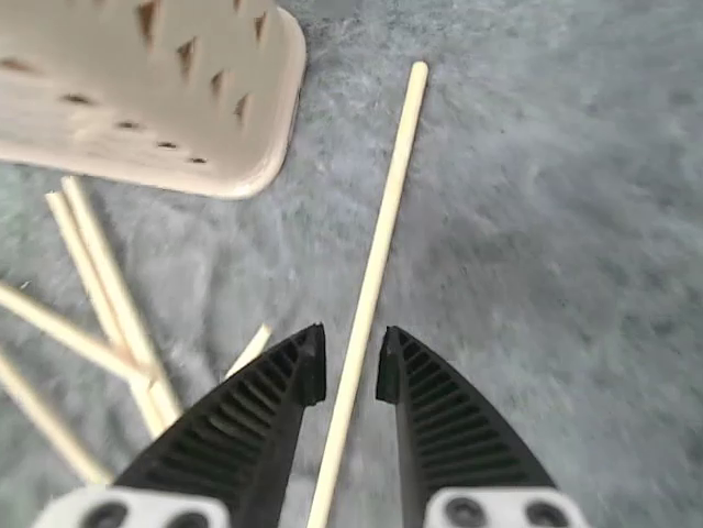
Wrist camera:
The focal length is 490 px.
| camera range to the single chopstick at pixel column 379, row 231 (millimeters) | 165 |
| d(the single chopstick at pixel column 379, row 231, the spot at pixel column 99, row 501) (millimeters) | 113 |
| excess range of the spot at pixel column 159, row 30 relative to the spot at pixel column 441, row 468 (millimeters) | 25 |
